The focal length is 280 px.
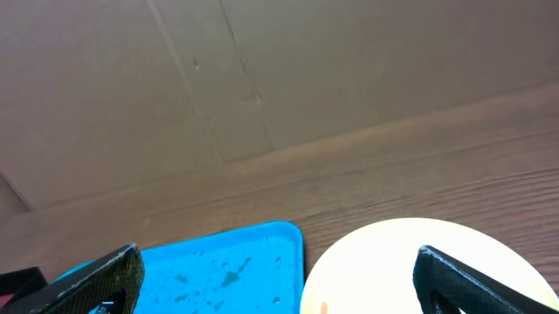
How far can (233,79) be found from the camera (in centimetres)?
60.6

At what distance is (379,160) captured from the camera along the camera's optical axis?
479 millimetres

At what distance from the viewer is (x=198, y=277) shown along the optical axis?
0.37 meters

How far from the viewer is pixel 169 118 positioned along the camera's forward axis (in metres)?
0.67

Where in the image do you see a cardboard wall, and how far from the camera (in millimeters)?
(261, 71), 590 millimeters

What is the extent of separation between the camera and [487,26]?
0.50 meters

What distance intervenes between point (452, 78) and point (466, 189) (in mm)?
289

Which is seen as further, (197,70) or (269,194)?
(197,70)

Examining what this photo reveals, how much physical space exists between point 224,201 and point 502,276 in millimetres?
412

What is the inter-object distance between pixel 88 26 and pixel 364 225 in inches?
26.55

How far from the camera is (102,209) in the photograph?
2.282ft

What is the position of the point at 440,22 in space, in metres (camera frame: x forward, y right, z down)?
(0.505, 0.294, -0.241)

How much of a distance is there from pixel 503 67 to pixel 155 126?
2.431 ft

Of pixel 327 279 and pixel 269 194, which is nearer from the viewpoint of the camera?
pixel 327 279

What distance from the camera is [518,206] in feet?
1.00

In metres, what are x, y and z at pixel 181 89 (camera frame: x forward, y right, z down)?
(0.633, -0.214, -0.149)

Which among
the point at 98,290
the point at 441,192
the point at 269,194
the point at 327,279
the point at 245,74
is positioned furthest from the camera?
the point at 245,74

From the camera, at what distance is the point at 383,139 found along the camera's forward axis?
1.774ft
